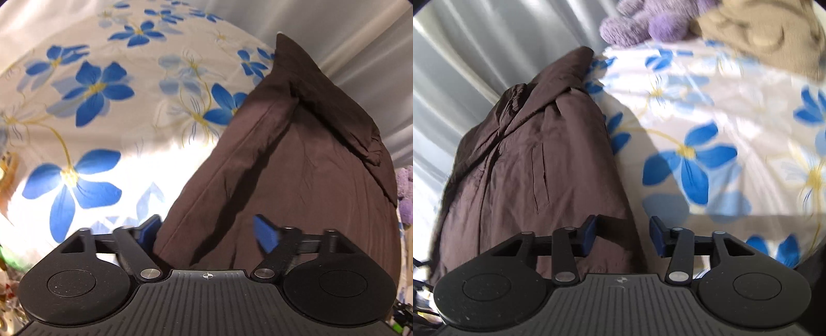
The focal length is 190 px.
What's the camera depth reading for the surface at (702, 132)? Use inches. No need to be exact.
8 in
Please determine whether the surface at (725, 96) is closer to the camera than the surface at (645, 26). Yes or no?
yes
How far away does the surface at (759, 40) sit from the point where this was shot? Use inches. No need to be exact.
9 in
